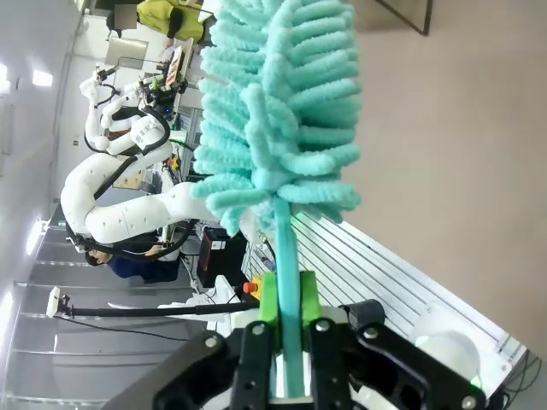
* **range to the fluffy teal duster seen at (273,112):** 11 cm.
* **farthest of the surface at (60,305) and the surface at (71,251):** The surface at (71,251).
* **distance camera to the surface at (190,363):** 9 cm.
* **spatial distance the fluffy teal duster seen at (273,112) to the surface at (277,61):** 2 cm.
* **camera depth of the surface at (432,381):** 7 cm.
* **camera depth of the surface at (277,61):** 11 cm.
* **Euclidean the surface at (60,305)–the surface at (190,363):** 59 cm.
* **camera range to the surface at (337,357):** 9 cm.
